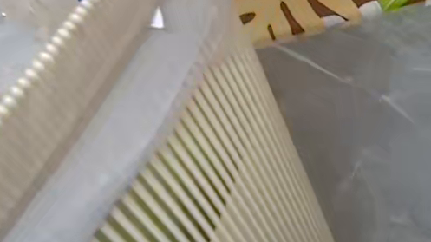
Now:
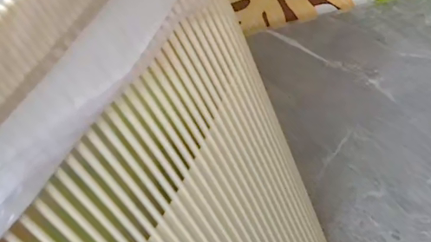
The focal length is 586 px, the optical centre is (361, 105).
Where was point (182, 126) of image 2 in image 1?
[206, 182]
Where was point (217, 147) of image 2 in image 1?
[242, 199]
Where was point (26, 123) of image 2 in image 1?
[46, 213]
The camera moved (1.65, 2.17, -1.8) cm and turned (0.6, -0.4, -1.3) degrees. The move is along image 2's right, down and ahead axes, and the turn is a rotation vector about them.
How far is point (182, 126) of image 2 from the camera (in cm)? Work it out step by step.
Same point in image 1: (206, 182)
Lens distortion: small, but non-square pixels can throw off triangulation
Estimated depth ≈ 24.8 cm
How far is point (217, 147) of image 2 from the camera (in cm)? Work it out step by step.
Same point in image 1: (242, 199)
Lens distortion: small, but non-square pixels can throw off triangulation
Estimated depth ≈ 27.4 cm
